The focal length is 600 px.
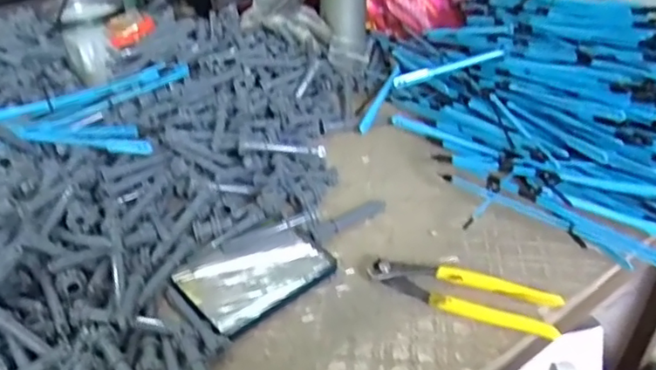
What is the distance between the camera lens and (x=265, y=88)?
0.75 meters

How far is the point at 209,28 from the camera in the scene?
848 millimetres

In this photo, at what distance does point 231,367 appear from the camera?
479 millimetres

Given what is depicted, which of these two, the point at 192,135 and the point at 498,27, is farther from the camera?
the point at 498,27

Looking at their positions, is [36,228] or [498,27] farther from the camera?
[498,27]

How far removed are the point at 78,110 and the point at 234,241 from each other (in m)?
0.27

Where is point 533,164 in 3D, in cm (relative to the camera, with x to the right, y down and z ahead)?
(21.0, -2.1, 61.5)

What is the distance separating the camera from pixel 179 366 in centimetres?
47.1

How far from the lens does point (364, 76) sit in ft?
2.72

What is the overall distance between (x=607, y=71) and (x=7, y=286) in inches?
24.03

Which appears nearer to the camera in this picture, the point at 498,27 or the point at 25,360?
the point at 25,360

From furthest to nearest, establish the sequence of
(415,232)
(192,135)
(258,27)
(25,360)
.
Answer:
(258,27) > (192,135) > (415,232) > (25,360)

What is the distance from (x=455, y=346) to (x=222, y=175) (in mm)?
306

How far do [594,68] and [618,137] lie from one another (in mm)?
105

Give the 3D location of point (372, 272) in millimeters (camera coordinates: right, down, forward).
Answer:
(40, 79, 540)

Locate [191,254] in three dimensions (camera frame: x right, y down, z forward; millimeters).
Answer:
(-130, 66, 571)

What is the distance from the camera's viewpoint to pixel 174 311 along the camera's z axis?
527 millimetres

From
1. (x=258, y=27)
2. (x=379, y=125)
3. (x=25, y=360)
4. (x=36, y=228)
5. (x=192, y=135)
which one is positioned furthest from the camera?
(x=258, y=27)

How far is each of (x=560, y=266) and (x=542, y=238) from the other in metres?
0.04

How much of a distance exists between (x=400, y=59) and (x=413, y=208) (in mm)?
263

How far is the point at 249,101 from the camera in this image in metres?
0.72

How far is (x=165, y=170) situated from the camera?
0.64 metres

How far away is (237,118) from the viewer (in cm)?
69.4
